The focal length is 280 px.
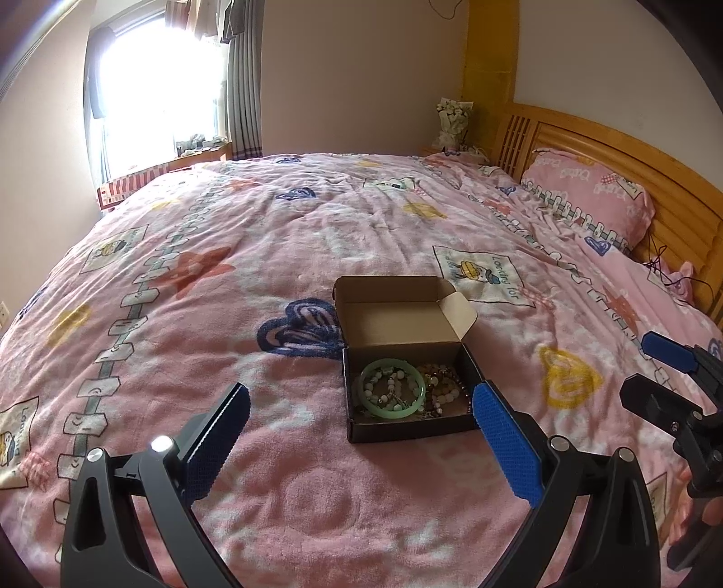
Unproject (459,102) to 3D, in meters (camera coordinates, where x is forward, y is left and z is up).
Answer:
(1.476, -0.711, 1.482)

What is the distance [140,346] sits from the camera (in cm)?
30.0

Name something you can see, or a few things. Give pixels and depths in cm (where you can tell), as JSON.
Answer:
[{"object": "green bangle", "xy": [393, 414]}, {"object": "small black cardboard box", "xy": [357, 389]}, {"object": "bed", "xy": [271, 235], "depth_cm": 55.3}, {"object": "pale bead bracelet", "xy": [382, 389]}, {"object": "pink pillow", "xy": [588, 195]}]

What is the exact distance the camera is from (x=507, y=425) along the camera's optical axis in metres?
0.080

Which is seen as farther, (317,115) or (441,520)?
(317,115)

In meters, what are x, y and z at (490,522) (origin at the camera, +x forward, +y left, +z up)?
(0.179, -0.120, -0.195)

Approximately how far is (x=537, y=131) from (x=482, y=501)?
163.6 centimetres

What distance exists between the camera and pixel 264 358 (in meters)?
0.318

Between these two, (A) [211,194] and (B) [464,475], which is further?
(A) [211,194]

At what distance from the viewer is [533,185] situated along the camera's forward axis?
1.028 metres

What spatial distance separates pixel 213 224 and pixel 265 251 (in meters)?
0.223

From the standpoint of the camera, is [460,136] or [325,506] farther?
[460,136]

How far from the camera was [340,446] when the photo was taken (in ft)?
0.809

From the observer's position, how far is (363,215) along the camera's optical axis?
0.652 meters

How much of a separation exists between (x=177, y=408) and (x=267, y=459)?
0.402ft

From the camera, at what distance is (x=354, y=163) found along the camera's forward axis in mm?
1121

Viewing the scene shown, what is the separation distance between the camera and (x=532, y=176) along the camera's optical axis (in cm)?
104.0

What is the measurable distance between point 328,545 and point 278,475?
0.082 m
